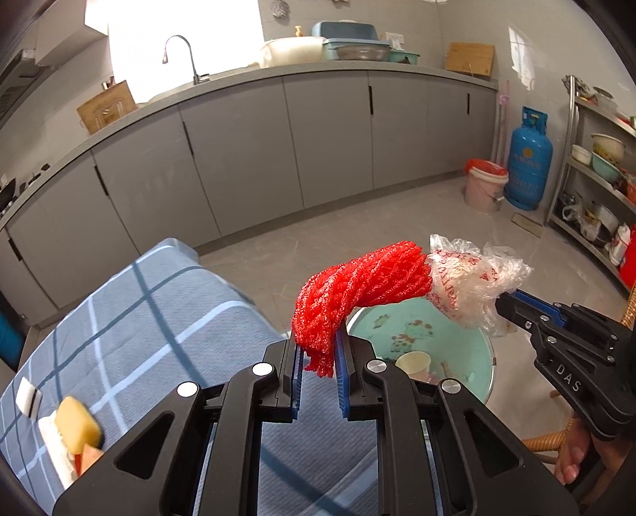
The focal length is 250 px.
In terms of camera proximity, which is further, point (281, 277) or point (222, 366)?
point (281, 277)

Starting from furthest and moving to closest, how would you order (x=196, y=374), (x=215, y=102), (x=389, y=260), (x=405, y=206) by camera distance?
(x=405, y=206), (x=215, y=102), (x=196, y=374), (x=389, y=260)

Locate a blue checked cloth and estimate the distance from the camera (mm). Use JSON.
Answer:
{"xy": [159, 317], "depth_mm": 241}

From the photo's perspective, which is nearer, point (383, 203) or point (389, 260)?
point (389, 260)

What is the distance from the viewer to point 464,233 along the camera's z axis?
3.439ft

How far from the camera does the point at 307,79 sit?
2.668 feet

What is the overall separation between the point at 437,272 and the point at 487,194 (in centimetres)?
129.4

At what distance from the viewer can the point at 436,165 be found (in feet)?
4.416

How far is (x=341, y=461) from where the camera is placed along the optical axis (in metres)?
0.123

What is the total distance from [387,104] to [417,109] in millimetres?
209

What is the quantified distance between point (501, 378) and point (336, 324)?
78.3 centimetres

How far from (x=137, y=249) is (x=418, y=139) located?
1583 millimetres

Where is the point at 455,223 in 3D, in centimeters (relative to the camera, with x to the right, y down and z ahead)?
(72.4, -19.3, 111.2)

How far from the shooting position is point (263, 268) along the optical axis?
103.4cm

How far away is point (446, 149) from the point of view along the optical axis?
1.297m

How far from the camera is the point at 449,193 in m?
1.347

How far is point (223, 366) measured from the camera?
7.53 inches

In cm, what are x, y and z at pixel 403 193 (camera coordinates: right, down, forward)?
(53.5, -40.8, 137.9)
